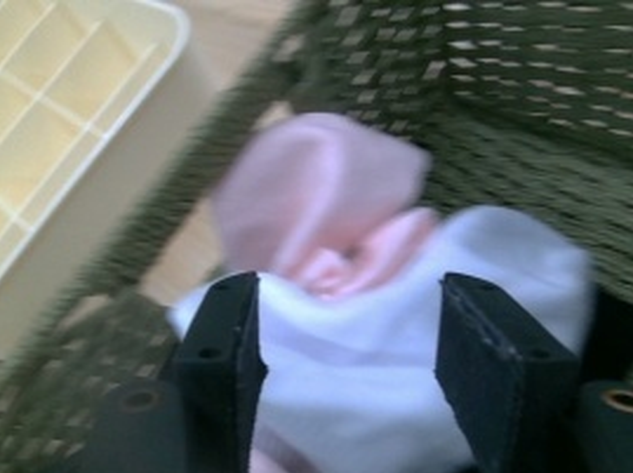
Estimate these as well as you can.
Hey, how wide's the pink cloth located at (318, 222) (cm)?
6.9 centimeters
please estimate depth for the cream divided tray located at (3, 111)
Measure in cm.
34.3 centimeters
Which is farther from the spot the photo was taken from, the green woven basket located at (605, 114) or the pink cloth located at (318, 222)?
The green woven basket
